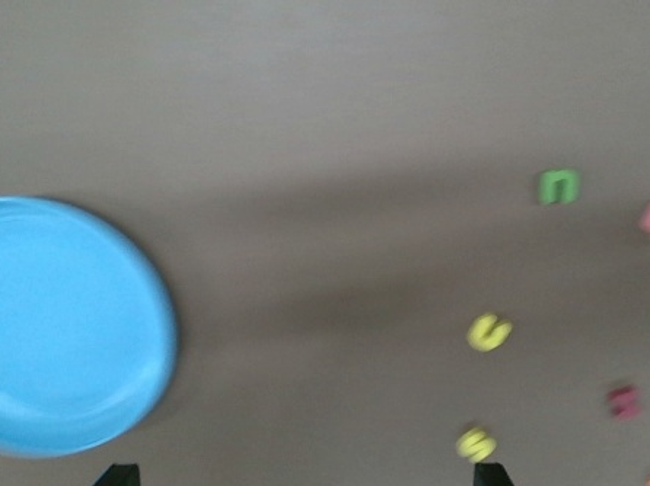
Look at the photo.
- the spot at pixel [166, 243] depth (from camera): 0.42m
- lens-to-spot at pixel [45, 137] distance: 0.40m
- the spot at pixel [111, 390] depth (from camera): 0.43m
